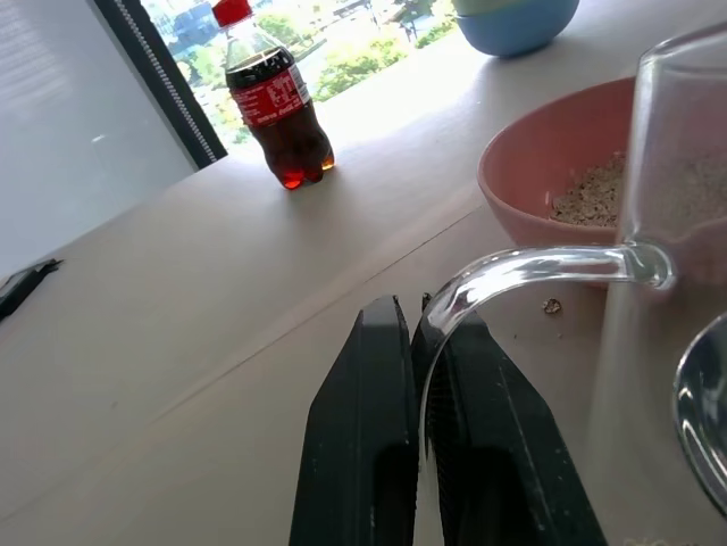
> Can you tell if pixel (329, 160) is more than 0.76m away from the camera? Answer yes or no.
no
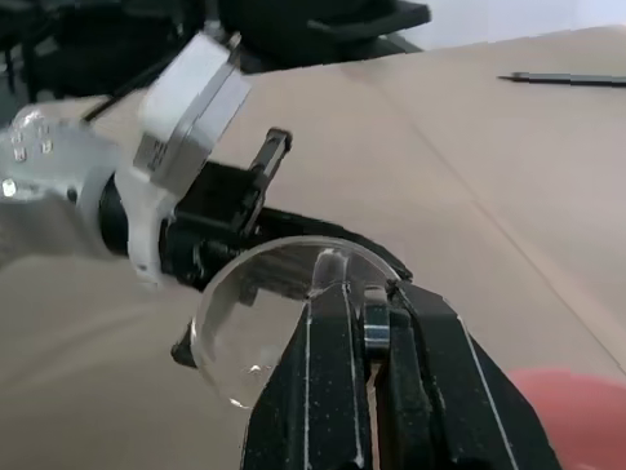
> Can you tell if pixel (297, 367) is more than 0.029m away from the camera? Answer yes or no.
yes
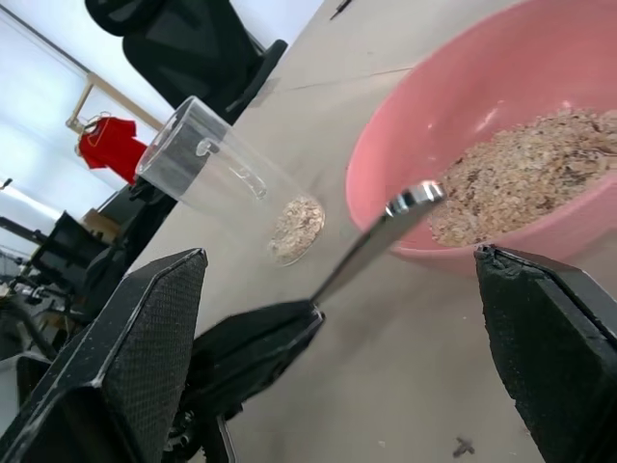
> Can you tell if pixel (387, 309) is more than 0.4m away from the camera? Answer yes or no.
no
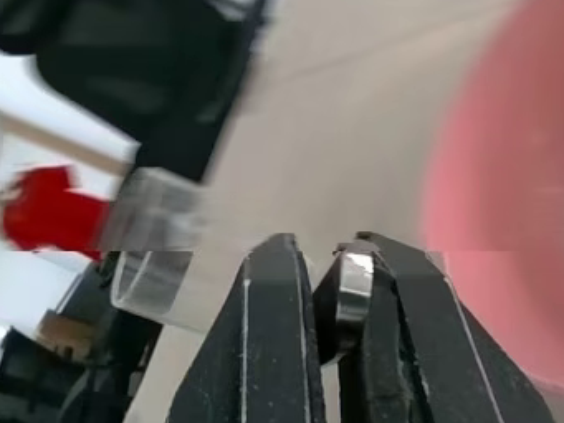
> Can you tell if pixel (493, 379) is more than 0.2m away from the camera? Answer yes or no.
no
